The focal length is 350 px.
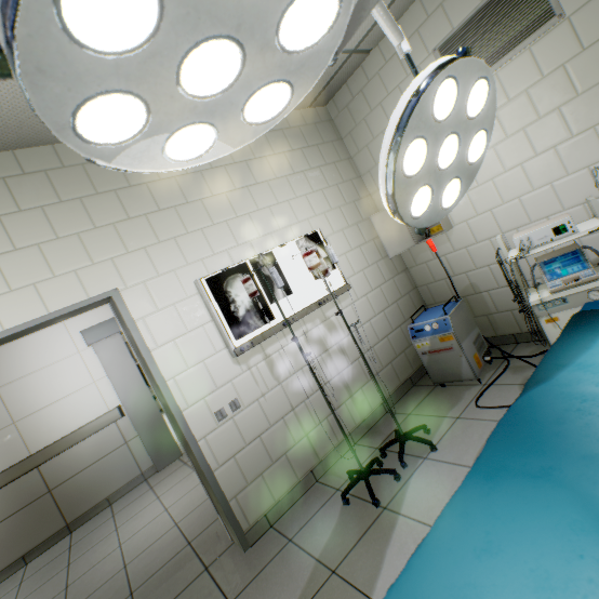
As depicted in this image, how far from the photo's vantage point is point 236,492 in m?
2.62

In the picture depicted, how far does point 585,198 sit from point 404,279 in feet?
6.11

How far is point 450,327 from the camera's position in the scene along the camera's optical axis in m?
3.11

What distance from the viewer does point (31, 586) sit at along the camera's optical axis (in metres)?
3.61

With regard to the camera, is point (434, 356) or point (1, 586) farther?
point (1, 586)

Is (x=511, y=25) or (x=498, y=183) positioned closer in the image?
(x=511, y=25)

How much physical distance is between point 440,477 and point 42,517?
16.2 ft

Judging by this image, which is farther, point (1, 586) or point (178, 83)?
point (1, 586)

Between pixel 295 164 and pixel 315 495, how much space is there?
3.11 metres

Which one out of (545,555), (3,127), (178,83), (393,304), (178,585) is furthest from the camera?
(393,304)

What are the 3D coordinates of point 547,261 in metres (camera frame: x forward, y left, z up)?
(2.54, -1.78, 0.28)

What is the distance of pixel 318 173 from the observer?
12.4ft

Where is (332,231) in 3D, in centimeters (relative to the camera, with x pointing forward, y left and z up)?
(371, -35, 73)

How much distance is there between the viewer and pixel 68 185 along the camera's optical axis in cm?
246

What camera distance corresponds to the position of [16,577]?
3980mm

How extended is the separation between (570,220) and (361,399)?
7.21 feet

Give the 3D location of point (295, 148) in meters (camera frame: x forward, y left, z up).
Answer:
(3.70, 0.04, 1.63)

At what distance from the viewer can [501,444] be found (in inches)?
40.5

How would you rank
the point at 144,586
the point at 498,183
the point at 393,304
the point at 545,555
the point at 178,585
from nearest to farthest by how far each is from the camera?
the point at 545,555 → the point at 178,585 → the point at 144,586 → the point at 498,183 → the point at 393,304

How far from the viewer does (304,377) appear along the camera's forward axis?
314cm

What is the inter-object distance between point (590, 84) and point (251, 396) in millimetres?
3369

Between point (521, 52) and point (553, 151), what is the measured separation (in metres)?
0.79

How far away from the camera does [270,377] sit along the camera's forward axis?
117 inches
